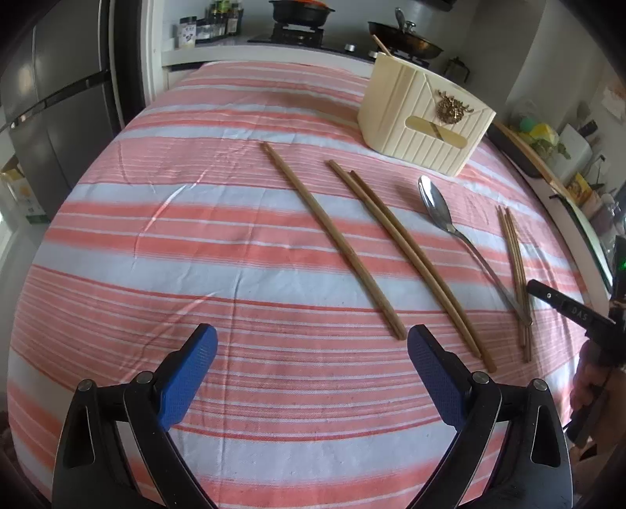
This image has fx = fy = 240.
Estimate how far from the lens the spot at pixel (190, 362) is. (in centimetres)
Approx. 8.1 centimetres.

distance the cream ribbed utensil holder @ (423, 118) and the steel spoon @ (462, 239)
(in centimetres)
Approx. 14.9 centimetres.

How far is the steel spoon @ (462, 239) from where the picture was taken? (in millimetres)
Approx. 219 millimetres.

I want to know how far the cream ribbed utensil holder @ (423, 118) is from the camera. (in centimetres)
Approx. 22.9 centimetres.

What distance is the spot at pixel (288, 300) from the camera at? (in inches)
Approx. 5.9 inches.

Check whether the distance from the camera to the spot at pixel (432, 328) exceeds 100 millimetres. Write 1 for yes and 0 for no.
1

